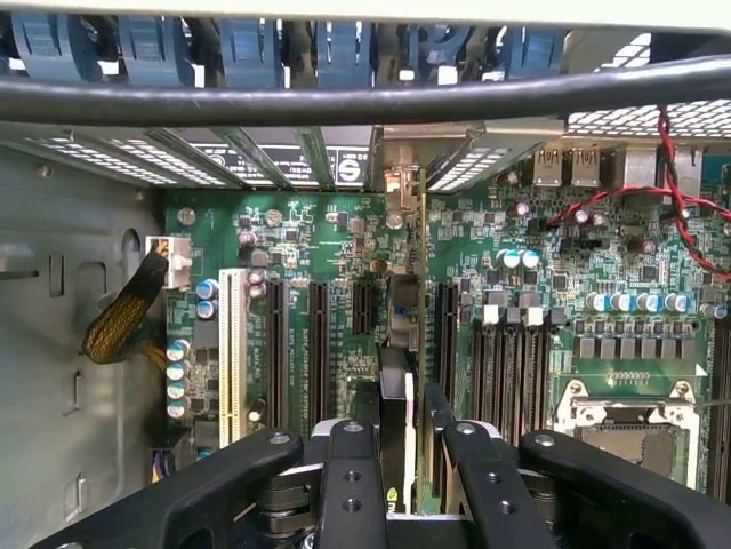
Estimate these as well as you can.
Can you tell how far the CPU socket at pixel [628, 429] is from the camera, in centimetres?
Looks like 22.4 cm.
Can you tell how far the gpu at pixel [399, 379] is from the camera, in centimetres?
Looks like 14.3 cm.
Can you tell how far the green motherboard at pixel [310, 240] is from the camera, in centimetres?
Looks like 21.9 cm.
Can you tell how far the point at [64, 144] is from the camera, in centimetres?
Looks like 12.0 cm.
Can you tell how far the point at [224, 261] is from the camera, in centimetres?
Looks like 21.8 cm.
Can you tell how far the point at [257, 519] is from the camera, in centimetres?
Looks like 9.6 cm.
